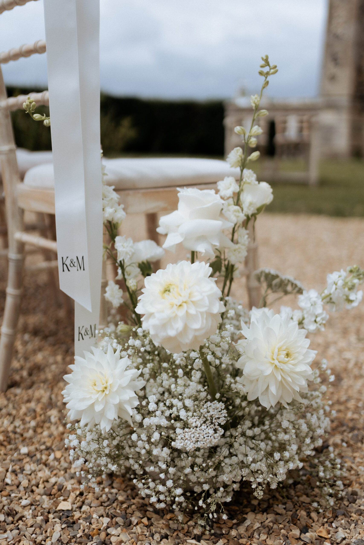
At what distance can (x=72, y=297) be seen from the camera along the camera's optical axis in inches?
39.8

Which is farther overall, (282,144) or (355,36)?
(355,36)

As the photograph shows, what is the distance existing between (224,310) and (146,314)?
13 cm

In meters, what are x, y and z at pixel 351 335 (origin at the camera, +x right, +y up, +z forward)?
(0.76, -0.28, 1.98)

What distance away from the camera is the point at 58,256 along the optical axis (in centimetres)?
99

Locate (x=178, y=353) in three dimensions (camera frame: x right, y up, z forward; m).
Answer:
(-0.01, -0.17, 0.94)

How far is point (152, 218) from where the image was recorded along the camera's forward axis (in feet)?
6.20

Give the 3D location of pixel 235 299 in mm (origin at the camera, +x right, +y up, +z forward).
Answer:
(292, -149, 2404)

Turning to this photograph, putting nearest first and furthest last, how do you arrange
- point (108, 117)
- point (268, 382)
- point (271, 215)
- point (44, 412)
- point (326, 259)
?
point (268, 382)
point (44, 412)
point (326, 259)
point (271, 215)
point (108, 117)

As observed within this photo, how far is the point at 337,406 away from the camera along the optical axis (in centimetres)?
142

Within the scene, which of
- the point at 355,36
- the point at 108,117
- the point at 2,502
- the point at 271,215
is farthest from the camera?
the point at 355,36

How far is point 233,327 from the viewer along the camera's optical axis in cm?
119

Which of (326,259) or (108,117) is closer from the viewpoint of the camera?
(326,259)

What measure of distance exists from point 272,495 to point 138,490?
31cm

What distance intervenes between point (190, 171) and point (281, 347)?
712 millimetres

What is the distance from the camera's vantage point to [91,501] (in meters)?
1.01

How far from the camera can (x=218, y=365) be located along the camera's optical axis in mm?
1017

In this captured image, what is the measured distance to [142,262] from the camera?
108 cm

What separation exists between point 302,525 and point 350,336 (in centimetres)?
118

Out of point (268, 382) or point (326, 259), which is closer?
point (268, 382)

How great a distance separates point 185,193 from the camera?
90 cm

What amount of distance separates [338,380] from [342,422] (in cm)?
27

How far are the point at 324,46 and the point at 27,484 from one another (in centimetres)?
1213
